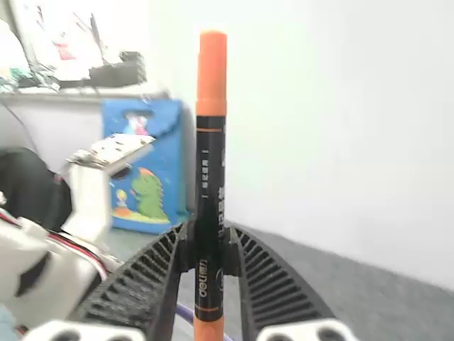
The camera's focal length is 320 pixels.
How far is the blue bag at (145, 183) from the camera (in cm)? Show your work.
Real size ≈ 27.1 cm
Edge pixels: (141, 100), (148, 232)
Apparent size = √((148 − 141)² + (232 − 100)²) = 132 px
Distance from the camera = focal length × real size ÷ apparent size = 320 × 27.1 ÷ 132 = 65.7 cm
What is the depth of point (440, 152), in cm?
41.6
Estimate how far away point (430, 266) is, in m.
0.464
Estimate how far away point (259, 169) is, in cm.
60.0
